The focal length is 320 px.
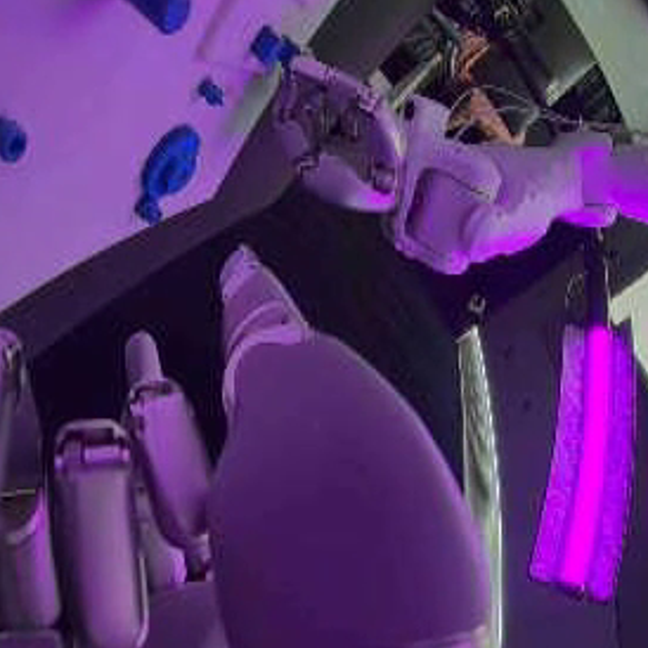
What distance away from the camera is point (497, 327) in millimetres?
2503

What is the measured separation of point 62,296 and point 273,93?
0.284 m

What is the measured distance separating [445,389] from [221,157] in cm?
208.3

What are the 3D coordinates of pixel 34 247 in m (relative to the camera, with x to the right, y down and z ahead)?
(-0.183, -0.050, 0.149)

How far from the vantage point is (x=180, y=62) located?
17.4 cm

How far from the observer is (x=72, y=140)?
0.427ft

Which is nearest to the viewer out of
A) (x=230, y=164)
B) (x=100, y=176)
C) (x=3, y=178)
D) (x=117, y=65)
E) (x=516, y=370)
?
(x=3, y=178)

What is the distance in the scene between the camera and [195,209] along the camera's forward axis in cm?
40.0

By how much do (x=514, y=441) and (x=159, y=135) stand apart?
213.5 centimetres

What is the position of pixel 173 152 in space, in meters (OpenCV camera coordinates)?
(-0.112, -0.115, 0.226)

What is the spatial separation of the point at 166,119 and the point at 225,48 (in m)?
0.060

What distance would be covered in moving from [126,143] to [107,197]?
43mm

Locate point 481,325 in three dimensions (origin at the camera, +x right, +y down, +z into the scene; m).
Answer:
(1.359, -0.030, 2.663)

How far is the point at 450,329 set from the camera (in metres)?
2.751

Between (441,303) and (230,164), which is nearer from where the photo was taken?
(230,164)

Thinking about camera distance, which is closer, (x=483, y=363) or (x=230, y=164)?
(x=230, y=164)

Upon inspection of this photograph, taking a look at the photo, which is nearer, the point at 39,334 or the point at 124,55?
the point at 124,55

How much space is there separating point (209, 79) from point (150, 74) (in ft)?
0.228

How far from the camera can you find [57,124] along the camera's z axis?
11.3 centimetres

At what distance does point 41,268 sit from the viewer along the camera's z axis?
170 millimetres

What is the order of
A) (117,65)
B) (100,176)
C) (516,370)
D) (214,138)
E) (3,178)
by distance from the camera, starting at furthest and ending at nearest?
1. (516,370)
2. (214,138)
3. (100,176)
4. (117,65)
5. (3,178)

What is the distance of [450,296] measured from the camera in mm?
2720

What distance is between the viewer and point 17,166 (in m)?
0.102
